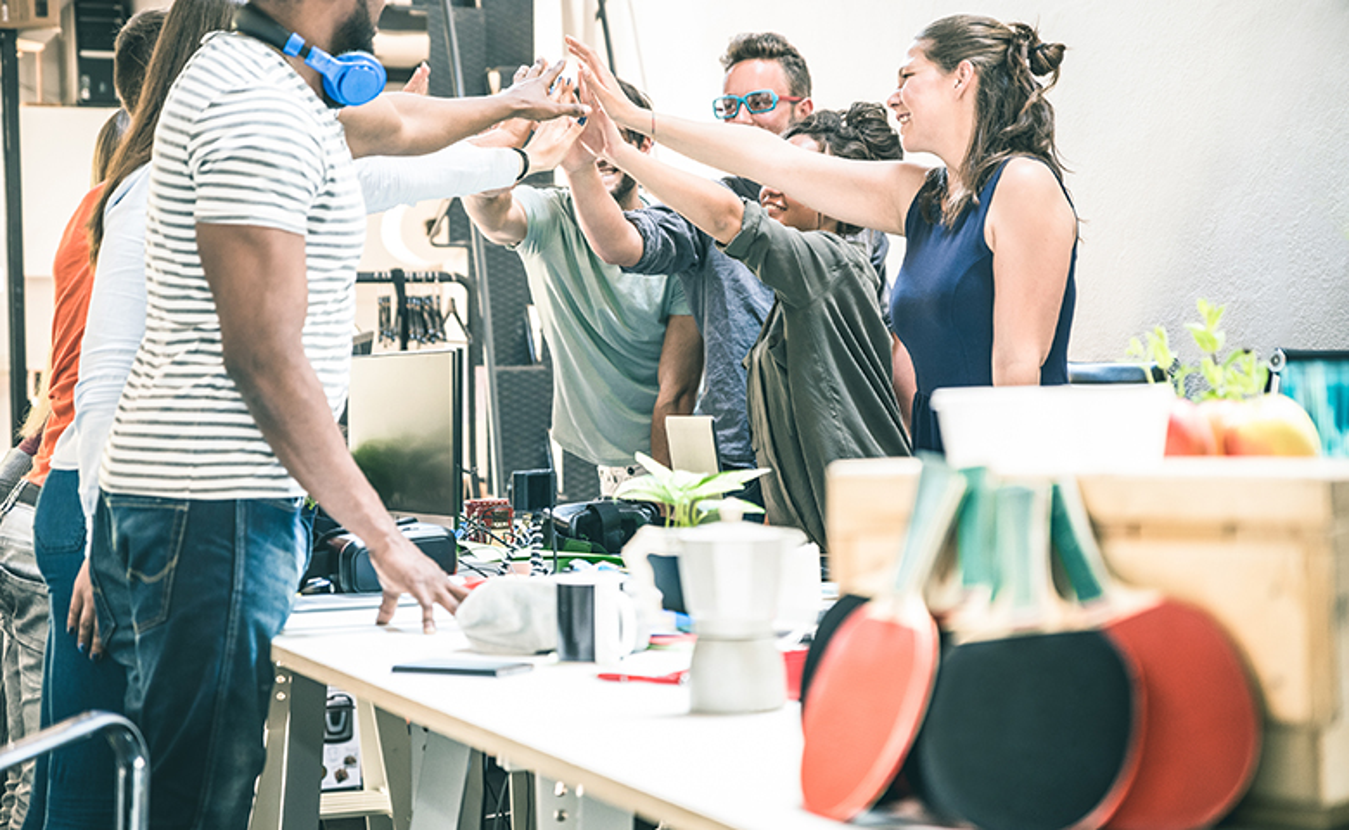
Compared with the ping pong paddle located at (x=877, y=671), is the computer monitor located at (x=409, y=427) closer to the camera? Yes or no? No.
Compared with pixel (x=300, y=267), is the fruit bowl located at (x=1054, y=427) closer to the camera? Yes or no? Yes.
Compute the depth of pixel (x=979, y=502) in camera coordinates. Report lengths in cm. 137.8cm.
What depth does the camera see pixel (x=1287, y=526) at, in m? 1.308m.
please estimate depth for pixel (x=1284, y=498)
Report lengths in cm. 130.8cm.
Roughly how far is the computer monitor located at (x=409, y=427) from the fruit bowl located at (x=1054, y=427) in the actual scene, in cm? 191.8cm.
